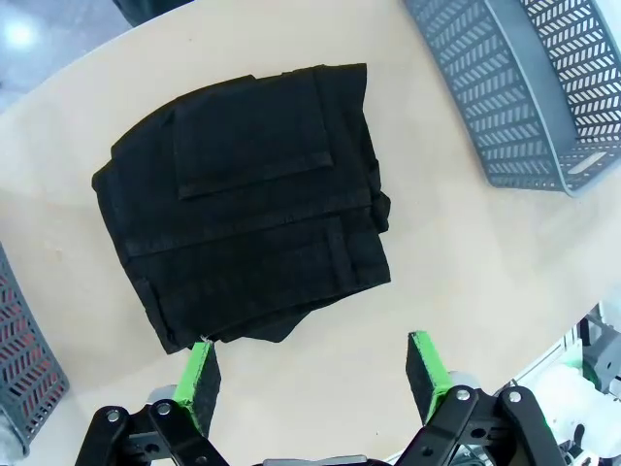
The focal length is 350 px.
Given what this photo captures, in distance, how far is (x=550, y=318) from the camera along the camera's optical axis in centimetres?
41.1

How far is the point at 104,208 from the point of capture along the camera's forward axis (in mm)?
254

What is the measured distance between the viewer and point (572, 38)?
1.030 feet

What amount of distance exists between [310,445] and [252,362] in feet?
0.442

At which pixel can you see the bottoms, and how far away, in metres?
(247, 204), 0.264 metres

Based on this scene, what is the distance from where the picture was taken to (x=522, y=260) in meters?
0.392

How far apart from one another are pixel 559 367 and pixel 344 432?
1.809 feet

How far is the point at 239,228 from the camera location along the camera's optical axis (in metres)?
0.263

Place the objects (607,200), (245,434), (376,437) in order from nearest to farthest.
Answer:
(245,434) → (376,437) → (607,200)

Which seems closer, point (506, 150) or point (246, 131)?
point (246, 131)

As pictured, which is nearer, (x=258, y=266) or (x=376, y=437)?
(x=258, y=266)

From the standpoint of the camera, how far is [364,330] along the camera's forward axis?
1.197 ft

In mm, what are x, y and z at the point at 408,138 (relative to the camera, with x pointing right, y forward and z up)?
(106, 354, 103)

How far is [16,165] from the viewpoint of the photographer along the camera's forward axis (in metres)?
0.289

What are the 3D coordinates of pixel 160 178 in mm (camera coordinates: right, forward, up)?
(-118, 260, 45)

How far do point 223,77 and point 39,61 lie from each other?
1.375 meters

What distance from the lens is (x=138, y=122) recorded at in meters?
0.310

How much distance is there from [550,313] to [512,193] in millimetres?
191
